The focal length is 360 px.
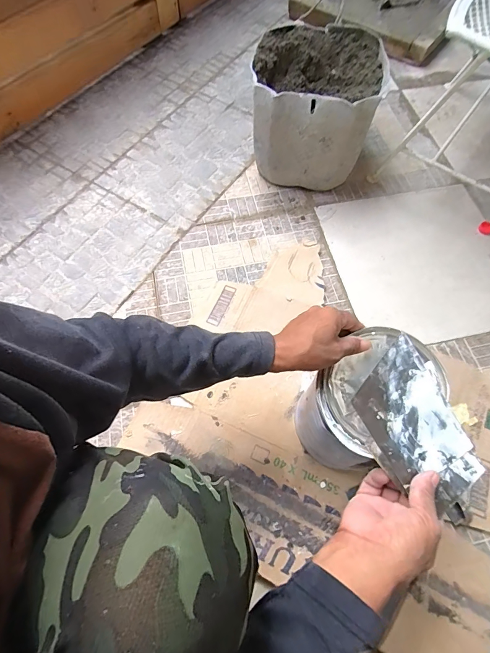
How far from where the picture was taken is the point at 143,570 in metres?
0.177

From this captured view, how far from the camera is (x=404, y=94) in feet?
3.835

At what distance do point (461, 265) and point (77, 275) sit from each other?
2.830 feet

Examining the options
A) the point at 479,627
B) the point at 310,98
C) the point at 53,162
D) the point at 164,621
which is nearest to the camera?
the point at 164,621

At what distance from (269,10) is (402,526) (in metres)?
1.876

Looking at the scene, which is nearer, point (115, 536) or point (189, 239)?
point (115, 536)

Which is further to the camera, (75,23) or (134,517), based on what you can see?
(75,23)

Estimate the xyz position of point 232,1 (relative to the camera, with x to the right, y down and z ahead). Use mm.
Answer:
(-51, -1311, 1435)

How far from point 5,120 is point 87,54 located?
1.133 ft

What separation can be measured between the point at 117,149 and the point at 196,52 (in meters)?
0.560

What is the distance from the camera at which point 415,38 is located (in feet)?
3.942

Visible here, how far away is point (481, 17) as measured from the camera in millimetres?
671

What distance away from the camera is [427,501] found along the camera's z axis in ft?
1.079

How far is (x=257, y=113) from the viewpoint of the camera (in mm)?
770

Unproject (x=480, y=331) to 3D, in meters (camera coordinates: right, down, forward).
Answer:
(0.495, 0.010, 0.749)

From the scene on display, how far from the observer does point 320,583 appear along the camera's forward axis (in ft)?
0.946

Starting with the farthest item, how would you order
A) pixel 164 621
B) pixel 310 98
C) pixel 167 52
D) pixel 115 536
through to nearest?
pixel 167 52, pixel 310 98, pixel 115 536, pixel 164 621

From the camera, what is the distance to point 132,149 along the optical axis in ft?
3.296

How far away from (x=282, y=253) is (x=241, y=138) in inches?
16.97

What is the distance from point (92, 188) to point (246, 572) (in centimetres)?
96.4

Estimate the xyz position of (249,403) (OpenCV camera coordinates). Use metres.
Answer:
(0.009, 0.143, 0.661)

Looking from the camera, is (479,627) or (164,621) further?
(479,627)

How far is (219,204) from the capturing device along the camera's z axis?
2.972 feet
